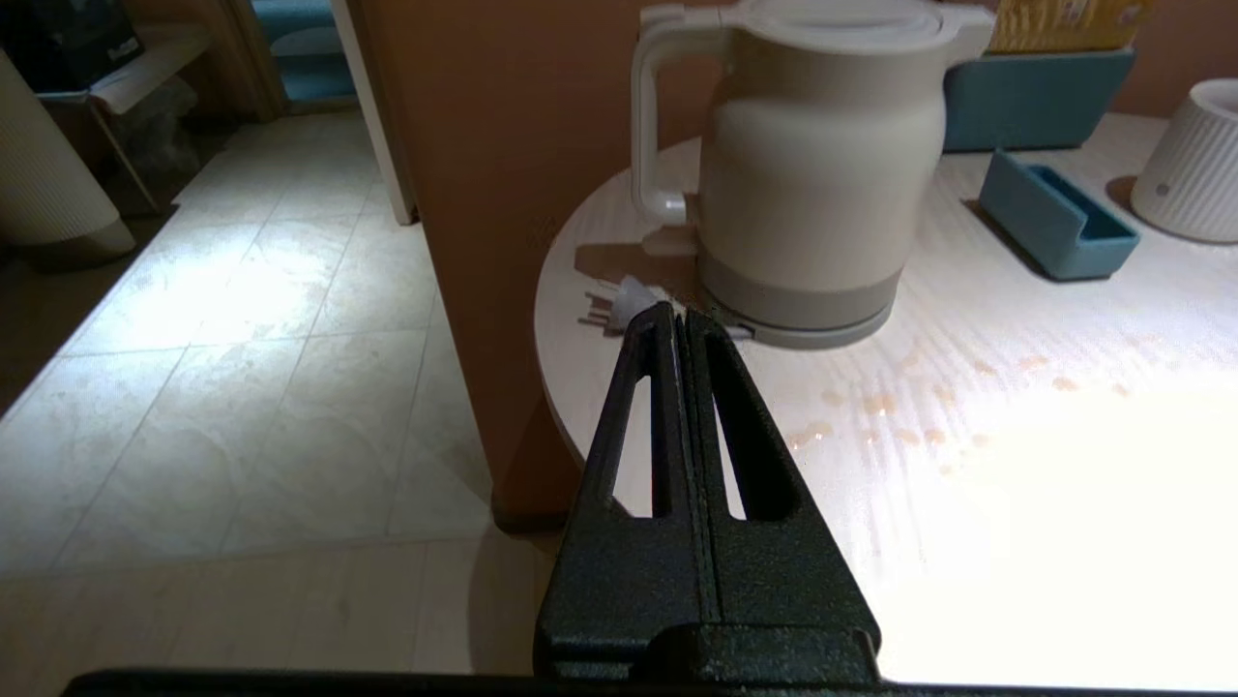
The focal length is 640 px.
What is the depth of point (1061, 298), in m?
0.470
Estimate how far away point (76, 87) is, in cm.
182.4
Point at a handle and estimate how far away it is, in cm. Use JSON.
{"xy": [681, 32], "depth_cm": 36.0}
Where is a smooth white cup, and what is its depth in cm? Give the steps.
Position in the image: (1184, 196)
Endpoints: (1184, 103), (1184, 235)
Size in the image = 235 - 103 = 132 px
Actual size ≈ 10.4 cm
Depth = focal length × actual size / size in the image = 640 × 10.4 / 132 = 50.4 cm
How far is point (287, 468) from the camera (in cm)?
134.8
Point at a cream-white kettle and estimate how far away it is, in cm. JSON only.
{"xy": [827, 114], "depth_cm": 34.1}
